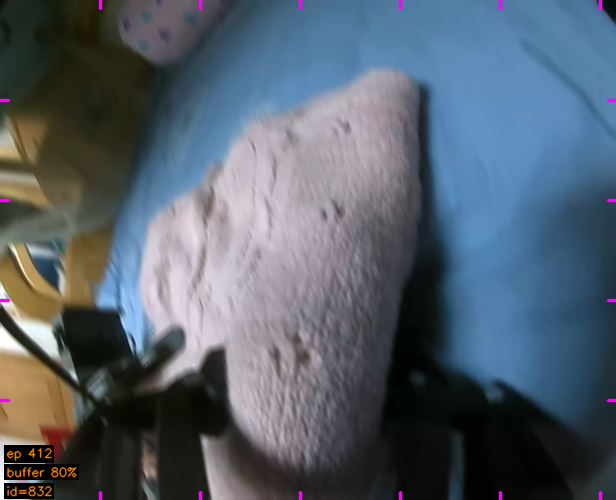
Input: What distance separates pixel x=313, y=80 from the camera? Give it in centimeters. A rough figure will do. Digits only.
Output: 16
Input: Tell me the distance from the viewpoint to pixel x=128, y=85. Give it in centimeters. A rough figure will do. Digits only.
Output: 100
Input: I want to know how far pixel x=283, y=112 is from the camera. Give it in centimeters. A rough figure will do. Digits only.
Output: 18
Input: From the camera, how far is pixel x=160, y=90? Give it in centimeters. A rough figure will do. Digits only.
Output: 107
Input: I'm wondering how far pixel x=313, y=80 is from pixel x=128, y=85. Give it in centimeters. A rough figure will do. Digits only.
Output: 147
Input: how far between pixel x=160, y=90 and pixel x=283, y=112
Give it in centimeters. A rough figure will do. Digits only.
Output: 137
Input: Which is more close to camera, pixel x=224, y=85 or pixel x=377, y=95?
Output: pixel x=377, y=95
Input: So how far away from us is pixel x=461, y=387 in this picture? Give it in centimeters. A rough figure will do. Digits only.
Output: 7
